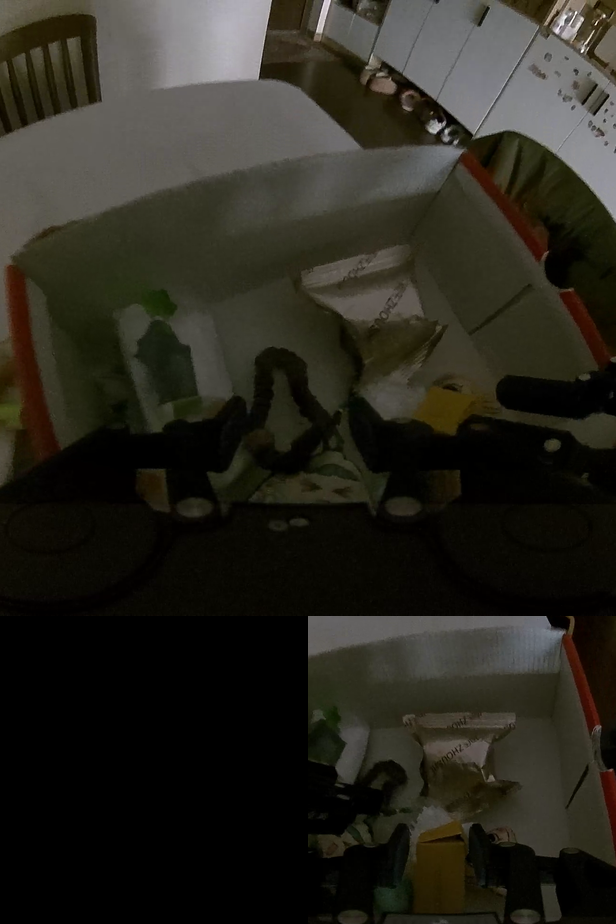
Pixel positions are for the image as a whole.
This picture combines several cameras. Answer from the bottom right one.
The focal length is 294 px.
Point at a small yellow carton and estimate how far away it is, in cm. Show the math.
Location: (440, 868)
Opposite edges: (413, 866), (464, 867)
Span in pixels = √((464 - 413)² + (867 - 866)²) = 51 px
Physical span ≈ 3.1 cm
Depth = focal length × physical span / span in pixels = 294 × 3.1 / 51 = 17.9 cm
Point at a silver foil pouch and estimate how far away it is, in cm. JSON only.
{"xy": [462, 750], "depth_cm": 22.5}
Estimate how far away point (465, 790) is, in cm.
22.3
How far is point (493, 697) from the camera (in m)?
0.253
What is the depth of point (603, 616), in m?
1.482
